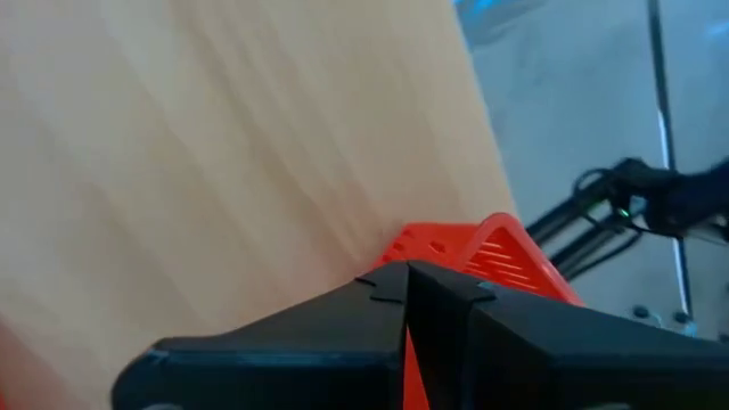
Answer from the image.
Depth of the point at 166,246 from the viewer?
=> It's about 5.5 inches away.
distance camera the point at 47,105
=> The depth is 4.6 inches.
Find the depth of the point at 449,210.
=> Looks like 8.0 inches.
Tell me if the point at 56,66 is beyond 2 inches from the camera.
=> Yes.
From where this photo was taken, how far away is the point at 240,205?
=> Somewhere near 5.9 inches.
